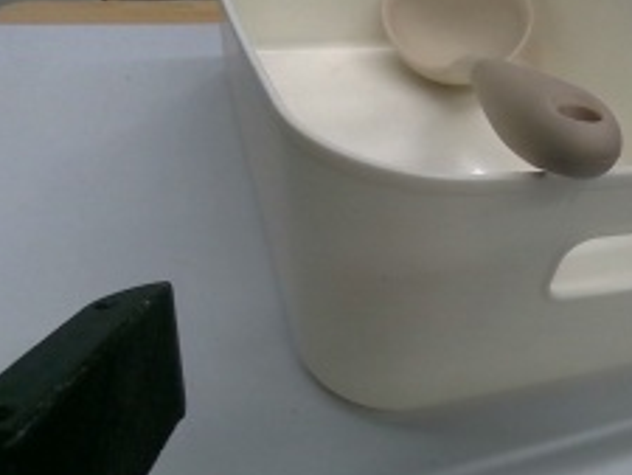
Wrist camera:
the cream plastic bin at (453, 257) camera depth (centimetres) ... 13.7
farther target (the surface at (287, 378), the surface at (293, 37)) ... surface at (293, 37)
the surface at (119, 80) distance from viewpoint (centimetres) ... 34.2
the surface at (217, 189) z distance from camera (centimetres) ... 27.5
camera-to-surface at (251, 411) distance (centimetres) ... 19.1
